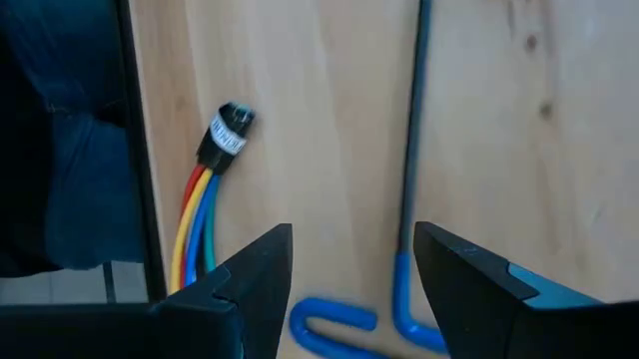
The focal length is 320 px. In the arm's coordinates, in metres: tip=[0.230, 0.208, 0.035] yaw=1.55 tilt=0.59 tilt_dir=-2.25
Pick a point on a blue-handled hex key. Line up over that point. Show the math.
Blue-handled hex key: at (409, 179)
Spot straight below the gripper: (393, 222)
Gap right in the picture ≈ 0.008 m
Gap up in the picture ≈ 0.019 m
Picture right, in the arm's axes = (cos(yaw), sin(yaw)) = (cos(1.55), sin(1.55)) = (0.021, 1.000)
Picture up, in the arm's axes = (-sin(yaw), cos(yaw)) = (-1.000, 0.021)
Move = gap right * picture right + gap up * picture up = 0.008 * (0.021, 1.000) + 0.019 * (-1.000, 0.021) = (-0.019, 0.008) m
Goal = tip + move = (0.230, 0.208) + (-0.019, 0.008) = (0.211, 0.216) m
Distance to move = sqrt((-0.019)^2 + 0.008^2) = 0.021 m
Lined up before the move (within 0.02 m)? 0.021 >= 0.02, so no
